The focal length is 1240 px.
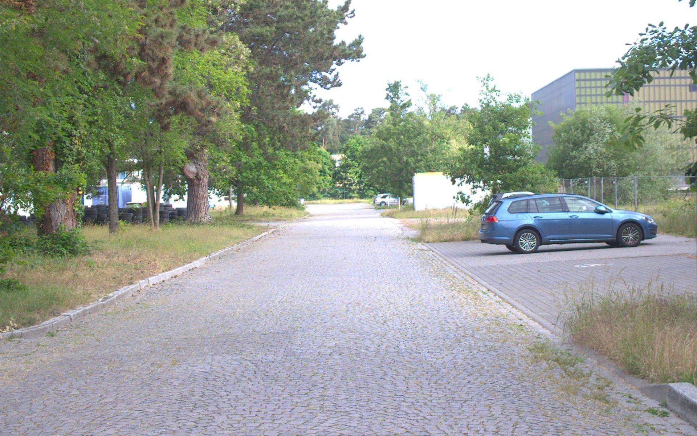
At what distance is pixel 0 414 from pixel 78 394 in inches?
32.8

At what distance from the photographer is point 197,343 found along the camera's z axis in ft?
42.7

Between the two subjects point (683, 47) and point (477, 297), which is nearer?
point (683, 47)

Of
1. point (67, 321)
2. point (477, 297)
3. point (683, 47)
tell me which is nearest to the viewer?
point (683, 47)

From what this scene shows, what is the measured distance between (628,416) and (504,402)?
954 mm

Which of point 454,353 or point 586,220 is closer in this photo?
point 454,353

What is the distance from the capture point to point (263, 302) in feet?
58.3

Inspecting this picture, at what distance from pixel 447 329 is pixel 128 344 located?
3624 mm

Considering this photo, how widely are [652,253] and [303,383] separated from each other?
19.4 meters

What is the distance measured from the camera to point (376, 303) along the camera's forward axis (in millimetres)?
17226

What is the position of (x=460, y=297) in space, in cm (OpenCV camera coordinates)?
(172, 125, 1864)

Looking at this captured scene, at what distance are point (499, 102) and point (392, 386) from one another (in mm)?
33721

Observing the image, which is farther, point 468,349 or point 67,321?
point 67,321

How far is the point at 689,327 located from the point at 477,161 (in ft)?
102

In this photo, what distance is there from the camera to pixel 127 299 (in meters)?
19.8

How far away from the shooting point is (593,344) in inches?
478

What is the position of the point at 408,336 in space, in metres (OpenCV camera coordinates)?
(0.67, 1.30, 13.31)

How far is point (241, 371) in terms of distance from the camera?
10598 millimetres

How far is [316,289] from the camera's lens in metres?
19.9

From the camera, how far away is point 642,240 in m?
31.5

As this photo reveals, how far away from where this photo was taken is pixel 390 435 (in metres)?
7.70

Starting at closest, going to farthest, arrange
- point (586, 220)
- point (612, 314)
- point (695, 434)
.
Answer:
point (695, 434), point (612, 314), point (586, 220)

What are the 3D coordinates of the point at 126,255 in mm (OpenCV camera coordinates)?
(-4515, 863, 25592)
